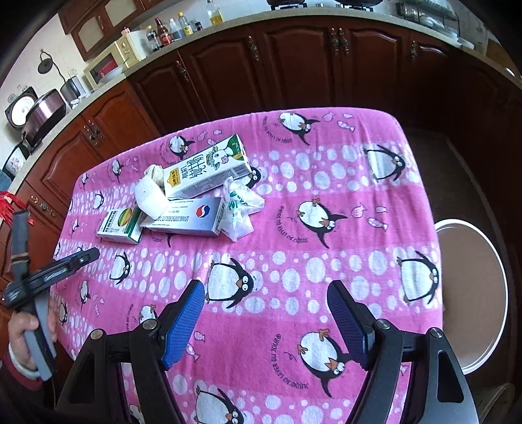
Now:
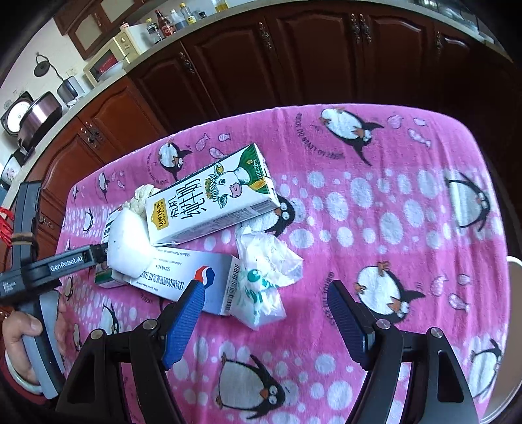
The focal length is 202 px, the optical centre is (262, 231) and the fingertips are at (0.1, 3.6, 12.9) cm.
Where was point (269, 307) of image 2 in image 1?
[242, 217]
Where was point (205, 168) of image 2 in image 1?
[206, 149]
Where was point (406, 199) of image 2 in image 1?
[333, 163]
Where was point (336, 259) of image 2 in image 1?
[286, 199]
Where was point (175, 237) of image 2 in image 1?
[184, 192]
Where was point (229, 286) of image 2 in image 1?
[218, 215]
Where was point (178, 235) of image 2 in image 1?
[186, 190]
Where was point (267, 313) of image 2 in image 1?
[241, 222]
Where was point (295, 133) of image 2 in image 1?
[262, 128]
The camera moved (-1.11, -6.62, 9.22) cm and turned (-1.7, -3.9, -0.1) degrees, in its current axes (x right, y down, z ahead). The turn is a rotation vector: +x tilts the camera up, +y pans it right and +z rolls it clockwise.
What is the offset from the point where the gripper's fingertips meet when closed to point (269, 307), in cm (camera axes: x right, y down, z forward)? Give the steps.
Match in image 1: (242, 217)
Lens distortion: small
With the camera's turn undone = (242, 217) rotated by (1.7, 3.9, 0.1) degrees = (256, 211)
Disparity in y = 211 - 307 = -96 px
Pixels from centre = 211 - 231 = -20 px
Depth = (focal length · move down - pixels from centre · move ahead) / disparity = (202 · (-6.62) - (-20) · 9.22) / (-96) = (-1337.24 - (-184.4)) / (-96) = -1152.84 / (-96) = 12.0 cm
Right of the camera ≈ 0.4 cm
Down from the camera ≈ 4.8 cm
Offset = (right, down, depth) - fingertips = (0.4, 4.8, 12.0) - (0.1, 3.6, 12.9) = (0.3, 1.2, -0.9) cm
Would the fingertips close on that exact spot? yes
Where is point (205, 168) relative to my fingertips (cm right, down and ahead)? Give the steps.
Match in image 1: (206, 149)
Lens distortion: too large to triangulate
Depth by eye ≈ 15.4 cm
Right of the camera ≈ -4.7 cm
Down from the camera ≈ -5.1 cm
Offset = (right, down, depth) - fingertips = (-4.7, -5.1, 15.4) - (0.1, 3.6, 12.9) = (-4.8, -8.7, 2.5) cm
Would the fingertips close on that exact spot? no
